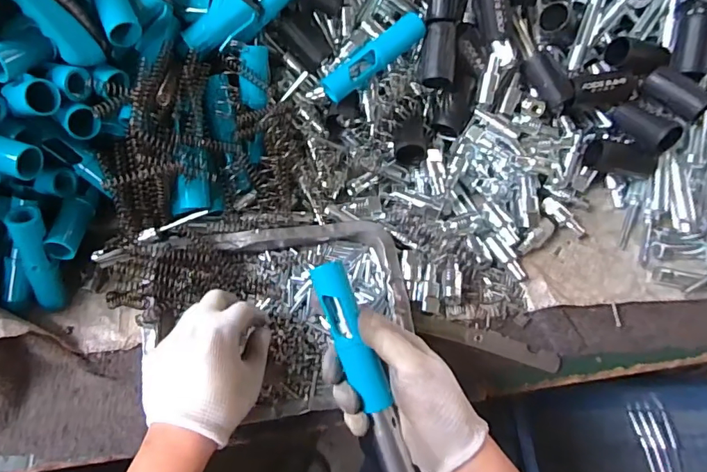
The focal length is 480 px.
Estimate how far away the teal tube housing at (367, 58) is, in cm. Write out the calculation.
Endpoints: (326, 96), (421, 18)
Physical span ≈ 13.3 cm
Apparent span = √((421 − 326)² + (96 − 18)²) = 123 px
Depth = focal length × physical span / apparent span = 480 × 13.3 / 123 = 51.9 cm
